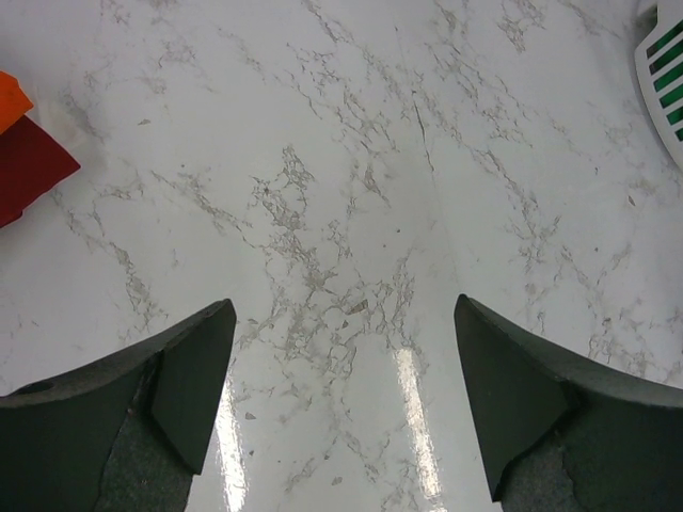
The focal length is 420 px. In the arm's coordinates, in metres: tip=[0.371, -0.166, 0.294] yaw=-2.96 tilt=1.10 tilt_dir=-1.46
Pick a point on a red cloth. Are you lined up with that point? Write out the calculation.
Red cloth: at (34, 162)
Spot straight below the gripper: (310, 336)
Gap right in the image ≈ -0.237 m
Gap up in the image ≈ 0.141 m
Image right, in the arm's axes = (cos(yaw), sin(yaw)) = (cos(-2.96), sin(-2.96)) = (-0.984, -0.181)
Image up, in the arm's axes = (-sin(yaw), cos(yaw)) = (0.181, -0.984)
Move = gap right · image right + gap up · image up = -0.237 · (-0.984, -0.181) + 0.141 · (0.181, -0.984) = (0.259, -0.096) m
Goal = tip + move = (0.371, -0.166) + (0.259, -0.096) = (0.630, -0.262) m
Distance to move = √(0.259² + (-0.096)²) = 0.276 m
Lined up (within 0.02 m)? 0.276 ≥ 0.02, so no
